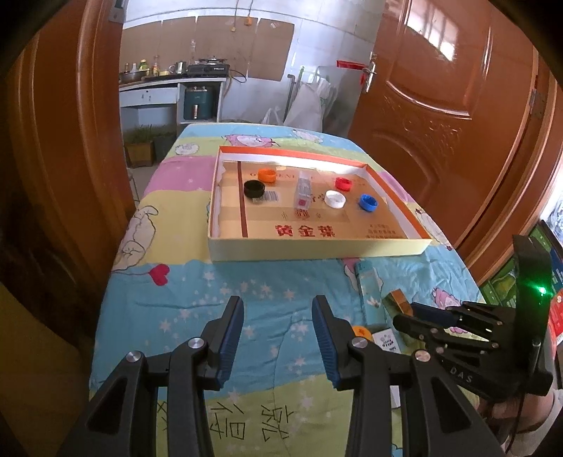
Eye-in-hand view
the depth at the surface at 290,236, in inches?
10.0

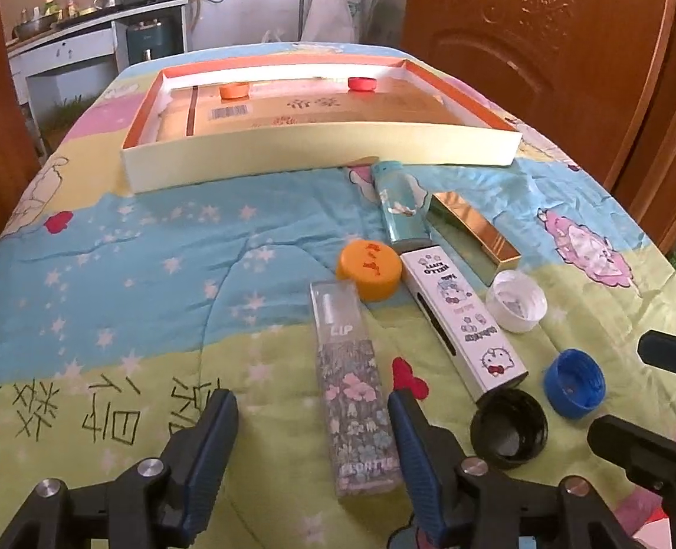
the depth at the surface at 250,25, in inches?
65.7

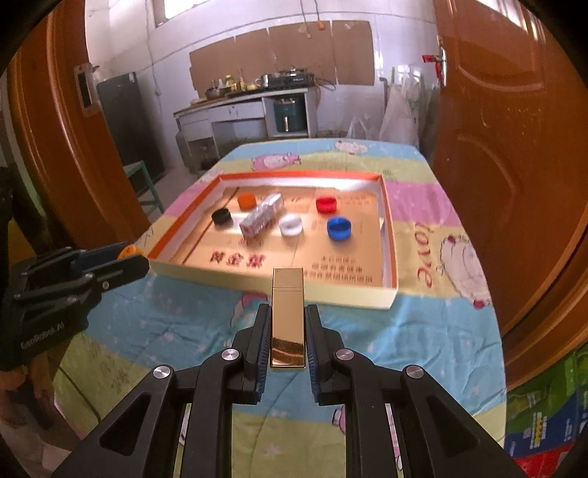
the depth at the surface at 187,334, in inches?
8.3

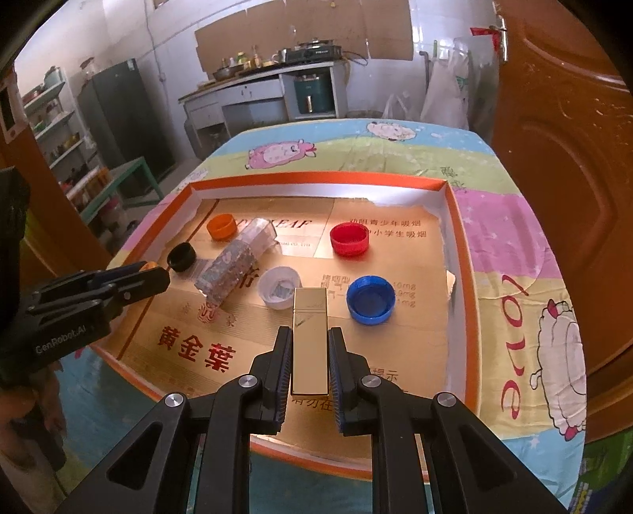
the depth at the surface at 441,312, in inches?
5.6

